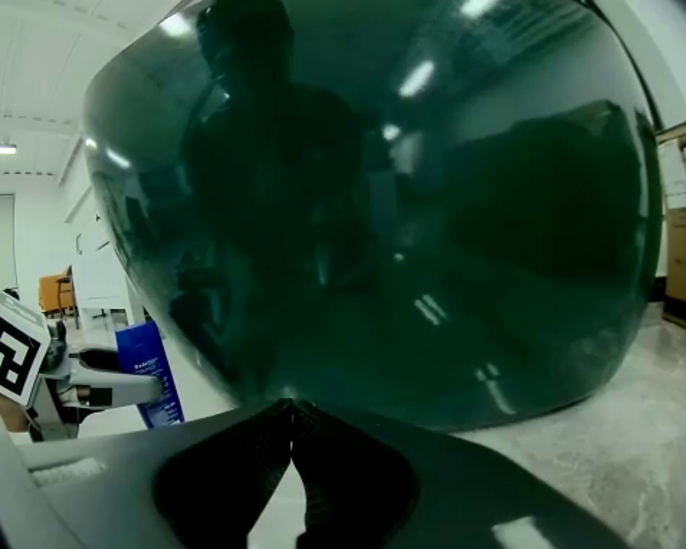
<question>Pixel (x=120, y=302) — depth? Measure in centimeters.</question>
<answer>54.0</answer>
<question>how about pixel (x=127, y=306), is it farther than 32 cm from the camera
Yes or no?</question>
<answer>yes</answer>
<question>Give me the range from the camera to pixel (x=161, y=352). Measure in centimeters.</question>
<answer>17.4</answer>
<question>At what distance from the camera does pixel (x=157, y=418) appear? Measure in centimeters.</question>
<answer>15.5</answer>
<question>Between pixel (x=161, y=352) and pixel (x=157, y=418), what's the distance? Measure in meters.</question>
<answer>0.080</answer>
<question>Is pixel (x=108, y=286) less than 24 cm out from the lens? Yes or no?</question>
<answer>no</answer>
